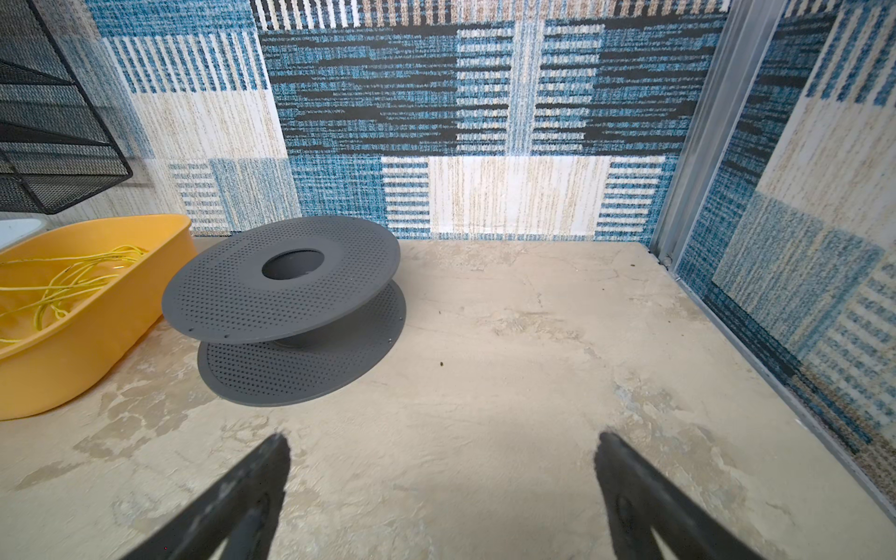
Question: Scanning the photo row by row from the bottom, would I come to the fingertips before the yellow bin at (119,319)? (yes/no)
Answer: yes

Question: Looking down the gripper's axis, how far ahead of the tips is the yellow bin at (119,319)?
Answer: 17.6 centimeters

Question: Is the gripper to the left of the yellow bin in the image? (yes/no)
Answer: no

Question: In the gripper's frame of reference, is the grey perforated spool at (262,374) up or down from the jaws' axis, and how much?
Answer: down: 10.7 centimeters

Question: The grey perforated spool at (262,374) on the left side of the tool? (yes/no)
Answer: yes

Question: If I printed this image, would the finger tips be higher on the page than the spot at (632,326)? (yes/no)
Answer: no

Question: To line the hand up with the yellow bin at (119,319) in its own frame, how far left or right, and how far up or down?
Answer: left: 28.6 centimeters and down: 7.1 centimeters

